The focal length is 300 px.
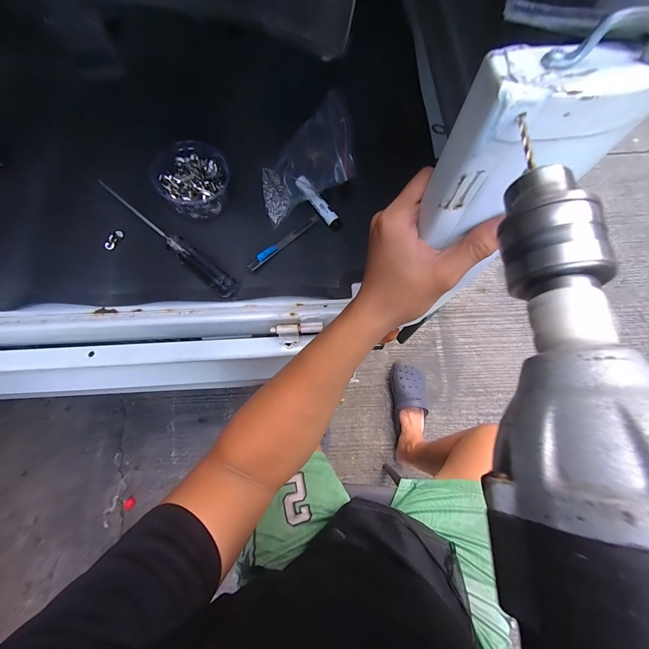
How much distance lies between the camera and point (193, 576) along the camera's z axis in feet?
0.71

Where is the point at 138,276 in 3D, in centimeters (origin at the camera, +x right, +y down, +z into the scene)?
(-24.3, -6.2, 38.8)

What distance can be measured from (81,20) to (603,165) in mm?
1998

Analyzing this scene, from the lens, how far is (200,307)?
381 millimetres

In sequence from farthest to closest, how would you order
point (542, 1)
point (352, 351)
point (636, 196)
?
point (636, 196) → point (352, 351) → point (542, 1)

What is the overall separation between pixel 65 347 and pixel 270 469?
34.4 centimetres

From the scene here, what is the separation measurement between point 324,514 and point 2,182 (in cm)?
70.2

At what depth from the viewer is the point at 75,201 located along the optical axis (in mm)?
438

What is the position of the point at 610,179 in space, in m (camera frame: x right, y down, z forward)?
(1.352, -0.684, 1.405)

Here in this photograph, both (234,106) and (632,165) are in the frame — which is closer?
(234,106)

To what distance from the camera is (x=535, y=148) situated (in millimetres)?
154

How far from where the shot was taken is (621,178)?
54.90 inches

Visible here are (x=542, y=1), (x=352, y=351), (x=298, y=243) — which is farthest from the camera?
(x=298, y=243)

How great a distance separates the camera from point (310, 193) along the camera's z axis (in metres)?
0.41

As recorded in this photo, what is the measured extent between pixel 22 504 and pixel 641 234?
8.338ft

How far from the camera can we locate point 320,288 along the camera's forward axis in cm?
39.4

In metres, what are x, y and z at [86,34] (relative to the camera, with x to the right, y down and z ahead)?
(-0.158, -0.192, 0.197)

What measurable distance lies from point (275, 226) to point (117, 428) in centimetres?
101.6

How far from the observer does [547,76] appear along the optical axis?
0.430 ft

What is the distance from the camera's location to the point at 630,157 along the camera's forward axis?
1396mm

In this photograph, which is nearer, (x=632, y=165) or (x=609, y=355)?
(x=609, y=355)

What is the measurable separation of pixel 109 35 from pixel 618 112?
313mm

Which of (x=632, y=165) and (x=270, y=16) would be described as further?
(x=632, y=165)
